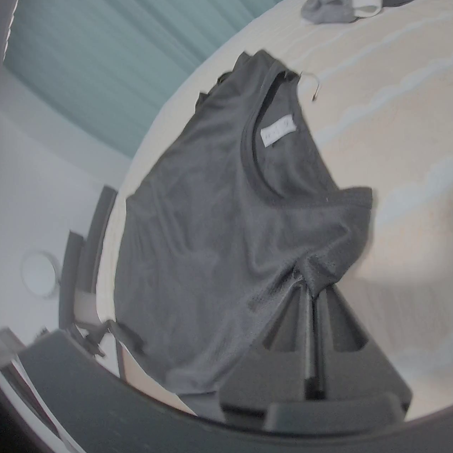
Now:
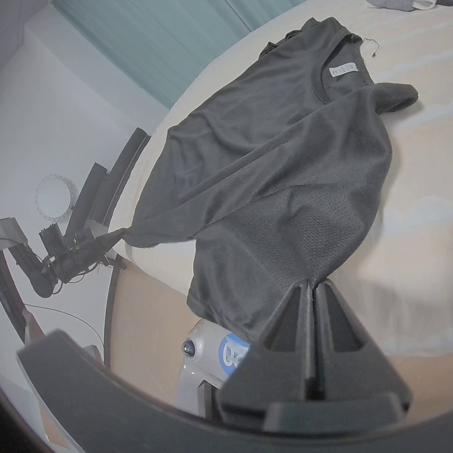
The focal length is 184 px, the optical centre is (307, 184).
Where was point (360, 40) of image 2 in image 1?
[296, 76]
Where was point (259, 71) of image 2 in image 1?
[197, 128]
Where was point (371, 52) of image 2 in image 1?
[310, 93]
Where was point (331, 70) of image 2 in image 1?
[263, 134]
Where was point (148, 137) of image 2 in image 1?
[117, 192]
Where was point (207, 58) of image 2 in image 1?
[160, 100]
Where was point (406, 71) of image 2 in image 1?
[358, 122]
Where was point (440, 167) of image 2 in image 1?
[418, 300]
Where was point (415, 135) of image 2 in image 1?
[382, 246]
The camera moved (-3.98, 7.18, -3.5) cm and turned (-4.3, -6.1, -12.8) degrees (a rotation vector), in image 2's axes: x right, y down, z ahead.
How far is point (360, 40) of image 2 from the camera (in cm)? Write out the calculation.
In image 1: (296, 76)
Lens distortion: too large to triangulate
Depth by eye ≈ 22.9 cm
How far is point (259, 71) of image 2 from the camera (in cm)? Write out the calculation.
In image 1: (197, 128)
Lens distortion: too large to triangulate
Depth by eye ≈ 32.9 cm
